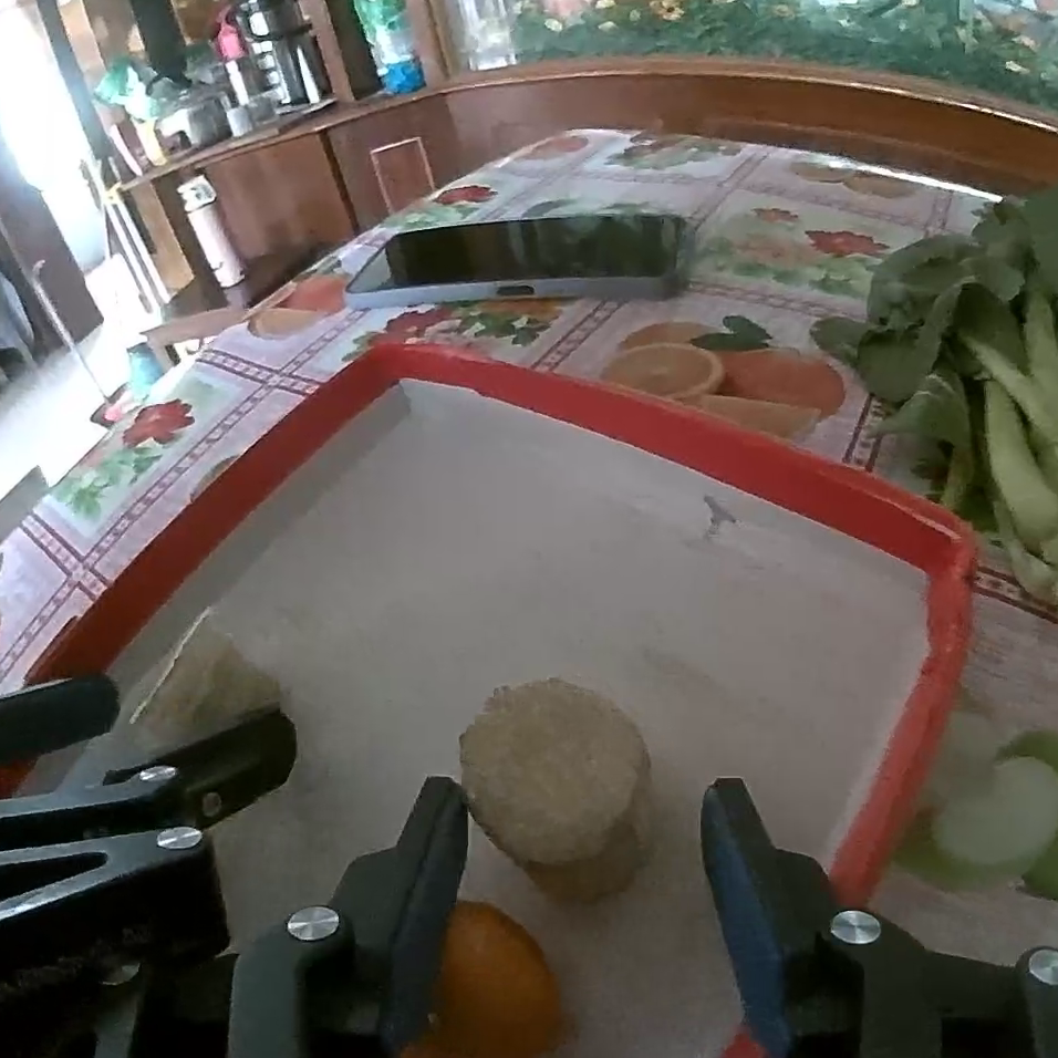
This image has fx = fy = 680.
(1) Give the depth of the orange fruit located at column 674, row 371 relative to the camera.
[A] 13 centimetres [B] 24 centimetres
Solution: B
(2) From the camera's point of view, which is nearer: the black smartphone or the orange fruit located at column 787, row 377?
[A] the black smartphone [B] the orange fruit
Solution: B
